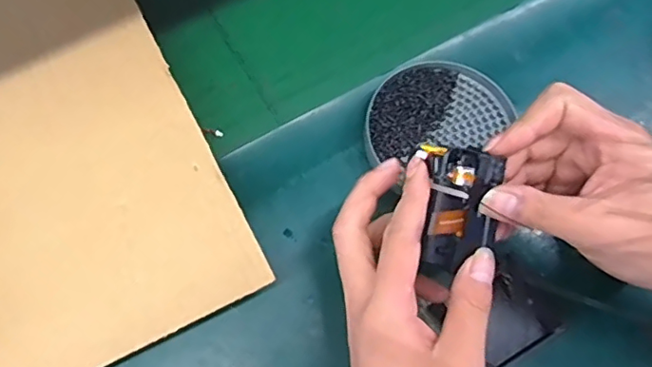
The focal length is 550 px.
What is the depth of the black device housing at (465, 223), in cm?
31.2
